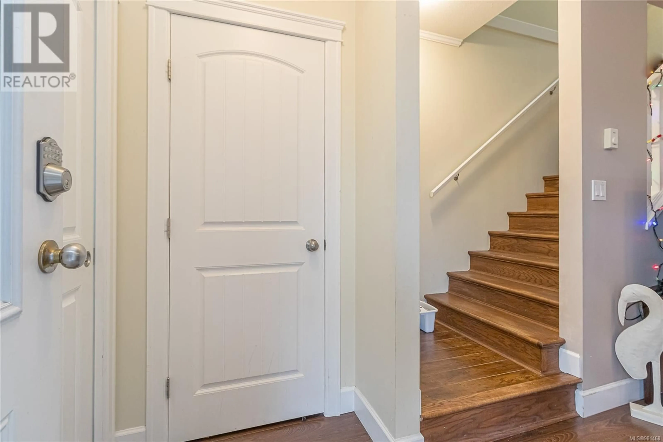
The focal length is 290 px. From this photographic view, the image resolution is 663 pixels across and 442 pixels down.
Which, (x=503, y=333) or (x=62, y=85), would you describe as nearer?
(x=62, y=85)

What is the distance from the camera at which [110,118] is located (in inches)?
48.6

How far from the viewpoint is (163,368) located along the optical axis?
1349mm

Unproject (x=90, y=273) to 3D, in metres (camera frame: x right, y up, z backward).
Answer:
(-0.94, -0.20, -1.15)

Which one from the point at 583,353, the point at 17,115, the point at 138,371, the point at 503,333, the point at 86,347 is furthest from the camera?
the point at 503,333

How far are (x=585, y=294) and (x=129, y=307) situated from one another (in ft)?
7.46

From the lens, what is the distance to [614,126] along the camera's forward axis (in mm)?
1680

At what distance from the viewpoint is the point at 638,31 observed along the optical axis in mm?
1755

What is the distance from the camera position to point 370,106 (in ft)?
4.88

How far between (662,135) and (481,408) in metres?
1.95

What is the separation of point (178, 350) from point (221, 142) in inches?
39.3

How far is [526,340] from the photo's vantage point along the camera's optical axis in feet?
5.57

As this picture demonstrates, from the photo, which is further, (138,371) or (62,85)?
(138,371)

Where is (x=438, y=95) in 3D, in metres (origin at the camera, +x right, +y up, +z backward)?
(0.96, 1.12, -2.64)

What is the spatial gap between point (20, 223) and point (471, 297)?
2662 millimetres

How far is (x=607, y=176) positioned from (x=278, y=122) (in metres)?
1.85

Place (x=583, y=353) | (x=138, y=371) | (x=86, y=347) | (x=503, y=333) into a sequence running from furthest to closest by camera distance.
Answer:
(x=503, y=333), (x=583, y=353), (x=138, y=371), (x=86, y=347)

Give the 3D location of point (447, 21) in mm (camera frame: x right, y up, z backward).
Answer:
(944, 1615, -2391)

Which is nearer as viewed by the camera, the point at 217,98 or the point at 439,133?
the point at 217,98

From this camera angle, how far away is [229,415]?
1449 millimetres

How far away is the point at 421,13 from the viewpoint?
2.28 m

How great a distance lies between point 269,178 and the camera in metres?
1.51

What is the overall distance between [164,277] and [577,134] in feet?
7.38
